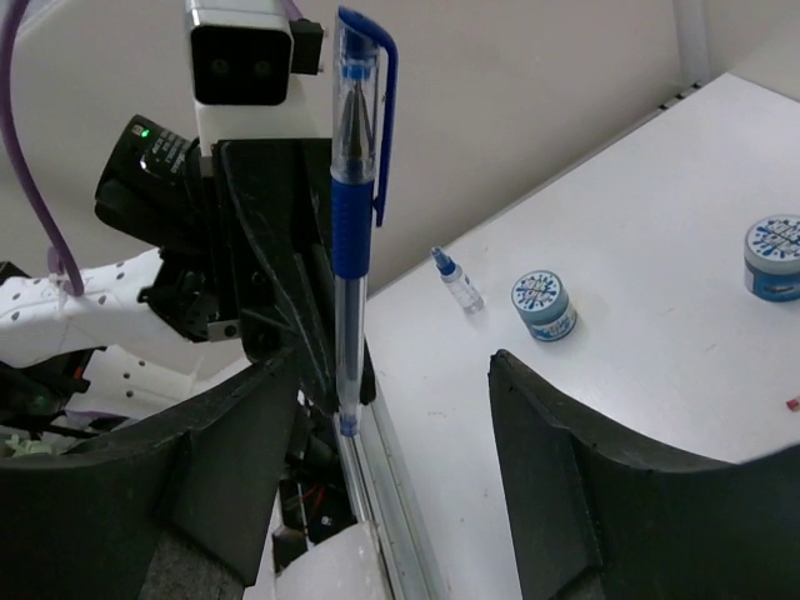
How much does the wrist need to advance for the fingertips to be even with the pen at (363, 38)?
About 0.6 inches.

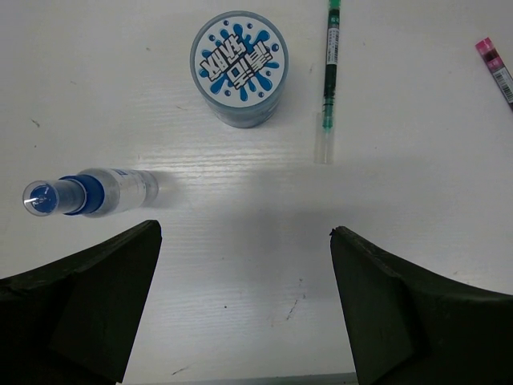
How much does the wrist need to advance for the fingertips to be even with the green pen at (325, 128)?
About 5.3 inches.

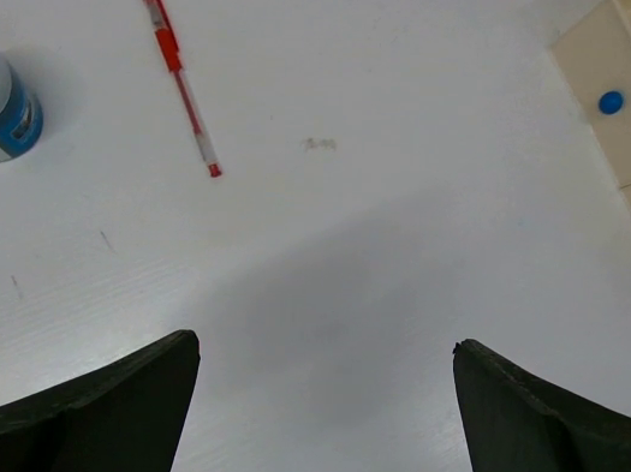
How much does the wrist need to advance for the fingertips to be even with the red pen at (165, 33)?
About 11.3 inches.

